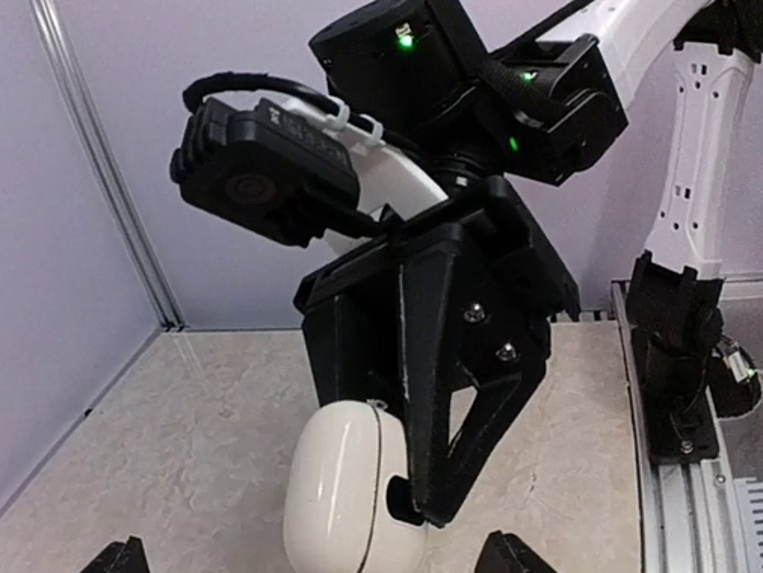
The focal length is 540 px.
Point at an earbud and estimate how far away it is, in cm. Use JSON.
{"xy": [355, 535], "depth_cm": 12.3}
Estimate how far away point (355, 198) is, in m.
0.160
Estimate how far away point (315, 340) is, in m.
0.189
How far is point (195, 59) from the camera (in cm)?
67.6
